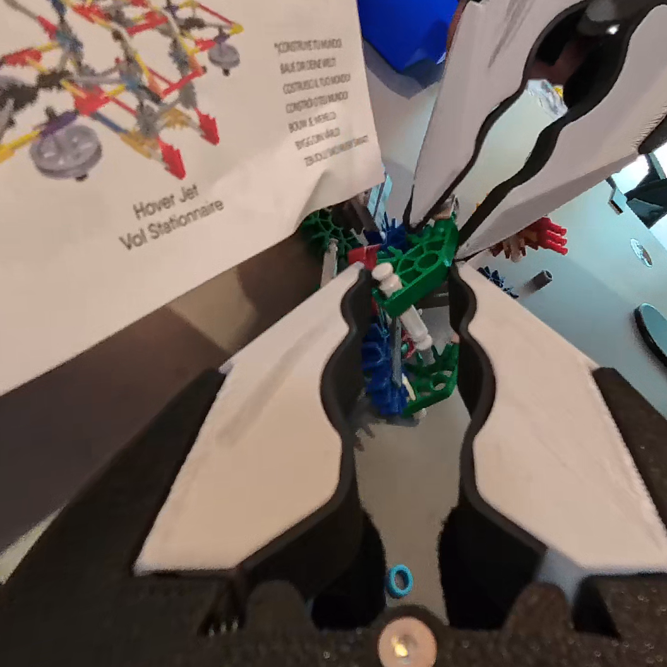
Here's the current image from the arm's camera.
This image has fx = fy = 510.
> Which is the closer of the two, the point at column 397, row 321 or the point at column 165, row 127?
The point at column 165, row 127.
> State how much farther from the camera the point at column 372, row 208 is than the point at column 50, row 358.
About 0.117m.
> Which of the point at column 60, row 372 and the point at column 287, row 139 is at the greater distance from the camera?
The point at column 60, row 372.
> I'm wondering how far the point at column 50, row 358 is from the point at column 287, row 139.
About 0.063m.
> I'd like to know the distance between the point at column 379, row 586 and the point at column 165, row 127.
About 0.153m.
